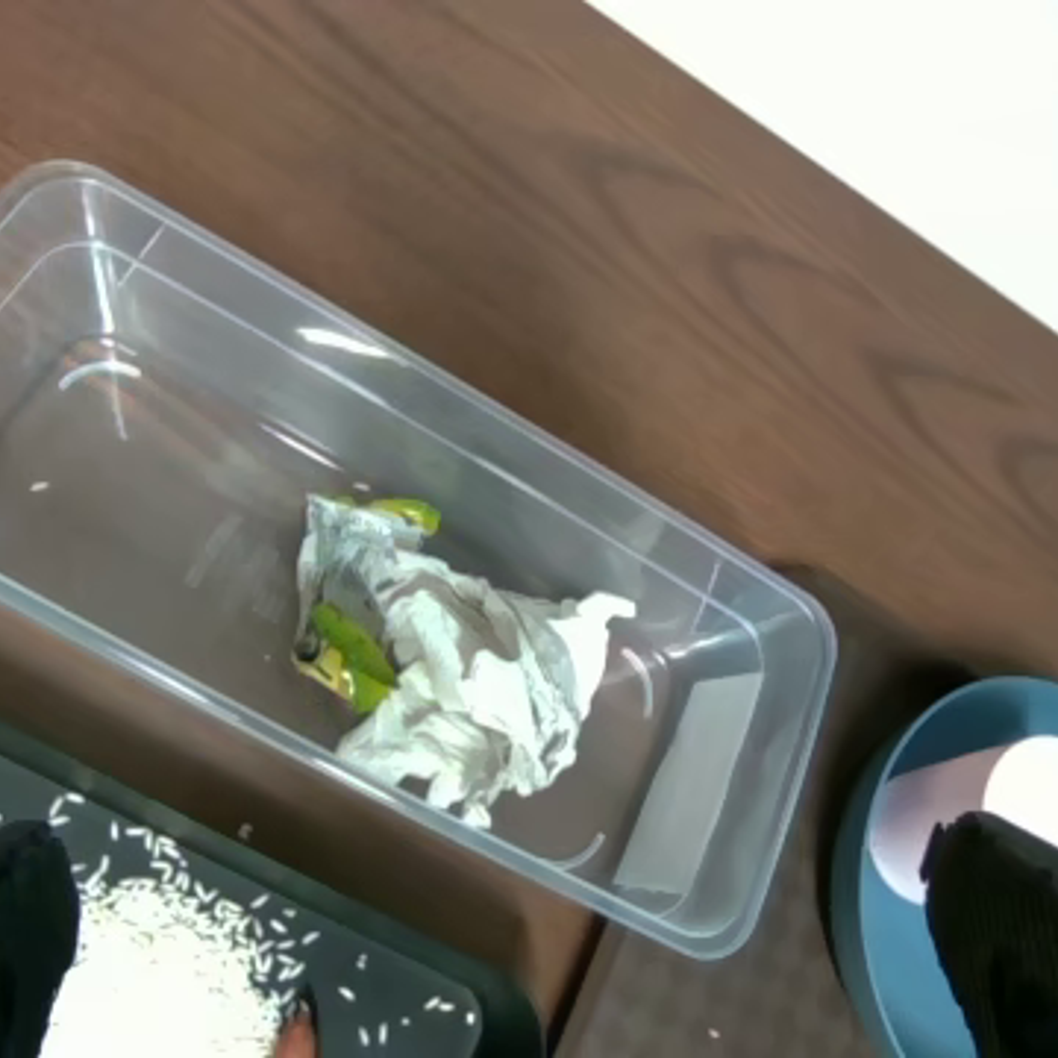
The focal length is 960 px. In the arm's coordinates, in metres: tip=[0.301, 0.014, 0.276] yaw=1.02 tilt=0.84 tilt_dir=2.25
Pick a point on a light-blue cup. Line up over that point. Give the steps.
Light-blue cup: at (1000, 709)
Spot straight below the gripper: (221, 851)
Gap right in the picture ≈ 0.340 m
Gap up in the picture ≈ 0.063 m
Picture right, in the arm's axes = (cos(yaw), sin(yaw)) = (cos(1.02), sin(1.02)) = (0.523, 0.852)
Picture up, in the arm's axes = (-sin(yaw), cos(yaw)) = (-0.852, 0.523)
Move = gap right × picture right + gap up × picture up = 0.340 × (0.523, 0.852) + 0.063 × (-0.852, 0.523) = (0.124, 0.323) m
New position = tip + move = (0.301, 0.014) + (0.124, 0.323) = (0.425, 0.337) m
Length of the move = √(0.124² + 0.323²) = 0.346 m
Lined up already (within 0.02 m)? 0.346 ≥ 0.02, so no
